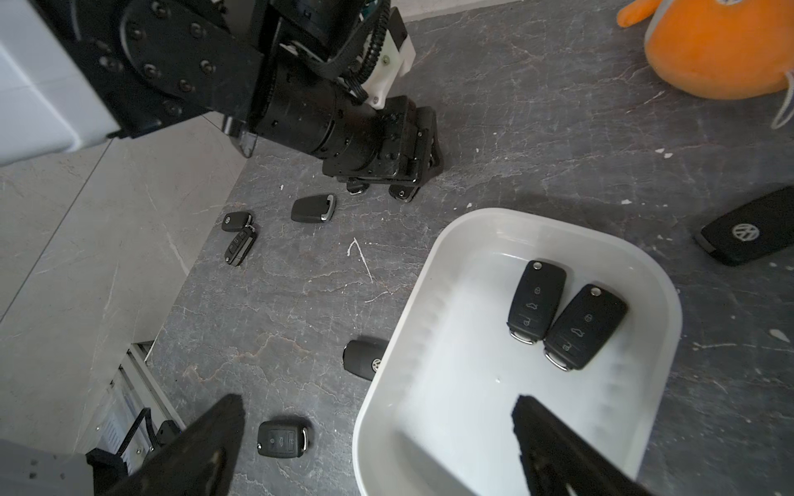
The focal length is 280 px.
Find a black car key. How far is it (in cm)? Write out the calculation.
Position in the image: (585, 324)
Edges: (554, 363), (611, 293)
Size in pixels = √((611 − 554)² + (363 − 293)²) = 90 px
True size ≈ 6.9 cm
Depth = focal length × true size / size in pixels = 280 × 6.9 / 90 = 21.5 cm
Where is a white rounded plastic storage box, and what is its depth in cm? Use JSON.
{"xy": [434, 439], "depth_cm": 25.7}
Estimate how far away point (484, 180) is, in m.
0.320
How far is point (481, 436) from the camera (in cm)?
24.2
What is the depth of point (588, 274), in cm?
23.0
